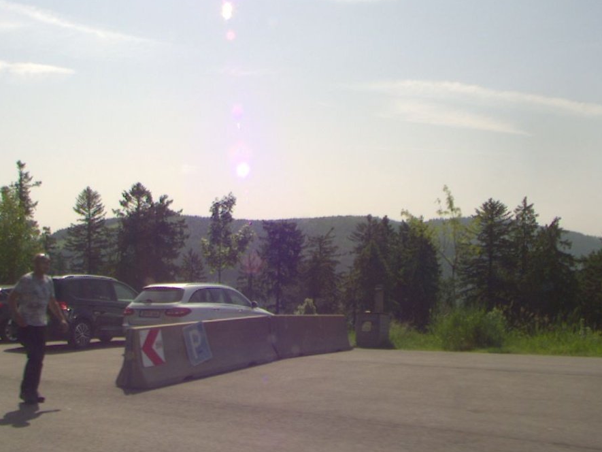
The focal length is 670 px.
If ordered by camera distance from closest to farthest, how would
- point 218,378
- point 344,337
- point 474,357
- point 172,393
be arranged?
point 172,393
point 218,378
point 474,357
point 344,337

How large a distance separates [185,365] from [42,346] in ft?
8.03

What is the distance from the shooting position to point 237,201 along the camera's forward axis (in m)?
21.2

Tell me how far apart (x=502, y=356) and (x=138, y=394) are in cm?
907

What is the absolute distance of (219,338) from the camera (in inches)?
431

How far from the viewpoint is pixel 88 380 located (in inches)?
375

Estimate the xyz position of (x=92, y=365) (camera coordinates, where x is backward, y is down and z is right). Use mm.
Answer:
(-11536, 2384, -3716)

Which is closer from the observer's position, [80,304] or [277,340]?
[277,340]

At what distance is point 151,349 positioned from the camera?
30.4 ft

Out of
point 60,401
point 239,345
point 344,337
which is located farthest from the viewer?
point 344,337

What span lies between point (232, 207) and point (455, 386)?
12614mm

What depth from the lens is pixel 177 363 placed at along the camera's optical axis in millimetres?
9718

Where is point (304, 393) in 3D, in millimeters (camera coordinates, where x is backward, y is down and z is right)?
(-8773, 2133, 38)

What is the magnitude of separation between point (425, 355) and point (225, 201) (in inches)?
344

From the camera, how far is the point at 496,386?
950 cm

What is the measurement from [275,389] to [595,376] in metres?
5.19

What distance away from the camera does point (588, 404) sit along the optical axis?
821cm

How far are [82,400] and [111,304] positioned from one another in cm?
773

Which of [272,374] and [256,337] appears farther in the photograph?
[256,337]

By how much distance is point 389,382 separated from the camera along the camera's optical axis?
32.2ft

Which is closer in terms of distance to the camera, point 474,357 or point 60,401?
point 60,401

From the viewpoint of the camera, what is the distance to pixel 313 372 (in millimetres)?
10729

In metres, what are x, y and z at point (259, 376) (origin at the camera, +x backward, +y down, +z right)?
(-10.37, 2.27, -0.66)
